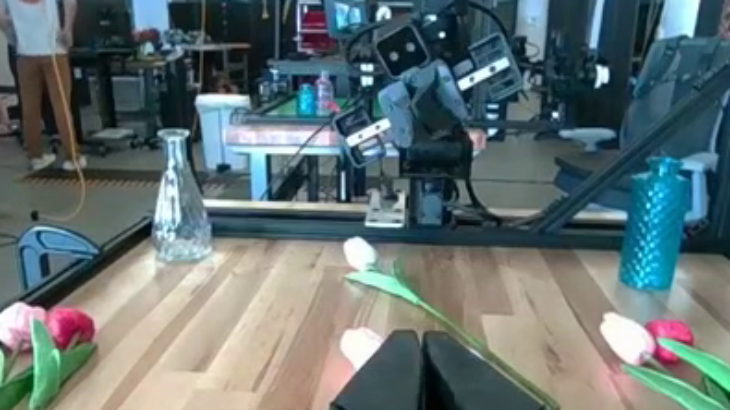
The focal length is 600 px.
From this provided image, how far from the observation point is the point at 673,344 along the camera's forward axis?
451mm

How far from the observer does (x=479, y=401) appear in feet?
0.244

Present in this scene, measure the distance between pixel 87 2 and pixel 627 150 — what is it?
5389mm

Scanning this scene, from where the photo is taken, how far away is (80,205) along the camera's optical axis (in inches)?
161.97

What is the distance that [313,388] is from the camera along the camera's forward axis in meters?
0.430

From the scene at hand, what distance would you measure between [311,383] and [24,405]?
19.7cm

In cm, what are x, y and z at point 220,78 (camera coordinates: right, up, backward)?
(-126.2, 109.6, -536.7)

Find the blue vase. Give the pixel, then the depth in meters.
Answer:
[653,226], 0.608 meters

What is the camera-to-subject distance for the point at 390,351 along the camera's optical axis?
9.2 cm

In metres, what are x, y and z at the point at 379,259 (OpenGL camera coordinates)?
(0.017, -0.065, -0.699)

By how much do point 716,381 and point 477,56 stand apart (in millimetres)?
341

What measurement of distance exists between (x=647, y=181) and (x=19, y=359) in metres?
0.597

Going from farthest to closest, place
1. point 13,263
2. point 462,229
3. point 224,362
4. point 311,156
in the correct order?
point 13,263 > point 311,156 > point 462,229 > point 224,362

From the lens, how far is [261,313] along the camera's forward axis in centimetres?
55.4

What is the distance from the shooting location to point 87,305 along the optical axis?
0.564 meters

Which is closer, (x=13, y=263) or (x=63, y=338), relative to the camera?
(x=63, y=338)

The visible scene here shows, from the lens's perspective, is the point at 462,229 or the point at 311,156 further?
the point at 311,156

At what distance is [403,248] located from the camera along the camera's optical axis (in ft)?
2.418
